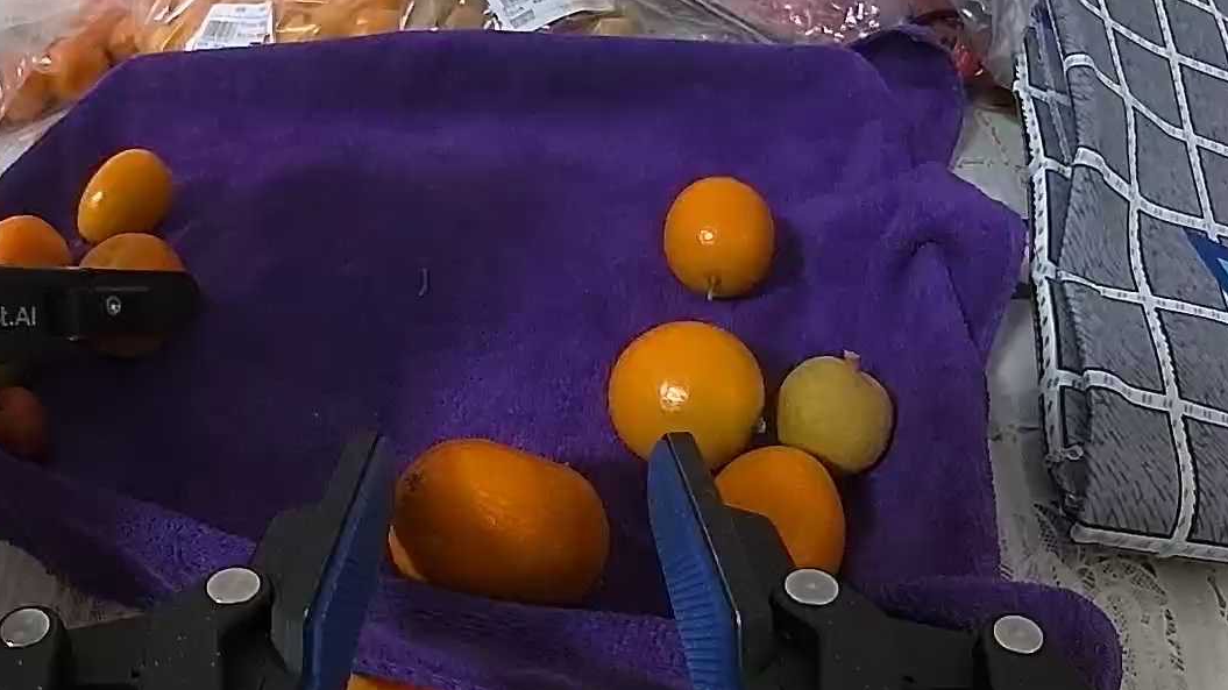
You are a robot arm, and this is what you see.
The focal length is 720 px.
(1) The yellow fruit or the small orange, which one's closer? Answer in a sentence.
Solution: The closer one is the yellow fruit.
(2) The small orange: how wide, in mm? Tell me briefly.
Solution: About 31 mm, judging by the image.
(3) Depth of the mandarin from the viewer, in mm? Tell me briefly.
Solution: Somewhere near 118 mm.
